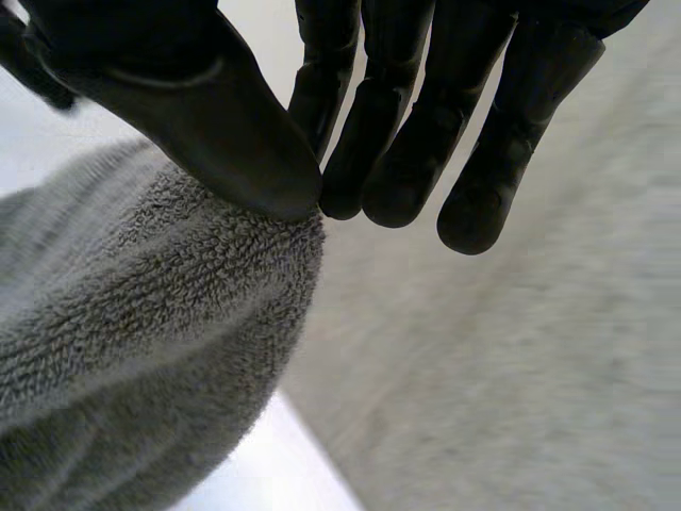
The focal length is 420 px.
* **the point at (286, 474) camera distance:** 603 millimetres
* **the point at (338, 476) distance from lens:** 666 millimetres
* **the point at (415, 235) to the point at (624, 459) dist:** 407 millimetres
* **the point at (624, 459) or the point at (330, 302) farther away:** The point at (330, 302)
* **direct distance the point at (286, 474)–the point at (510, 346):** 369 millimetres
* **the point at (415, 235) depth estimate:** 711 millimetres
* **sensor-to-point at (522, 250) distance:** 613 millimetres
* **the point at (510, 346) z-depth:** 589 millimetres
